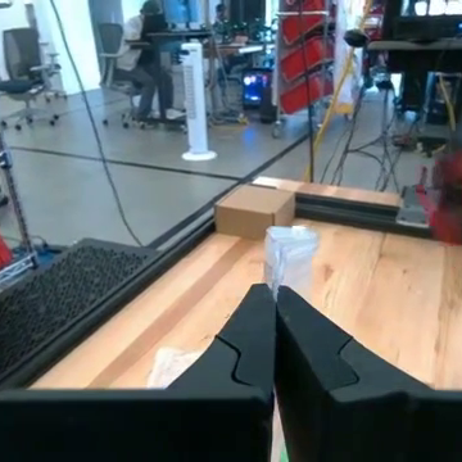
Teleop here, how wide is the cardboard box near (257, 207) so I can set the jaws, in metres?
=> 0.14 metres
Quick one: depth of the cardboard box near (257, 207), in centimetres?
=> 68 centimetres
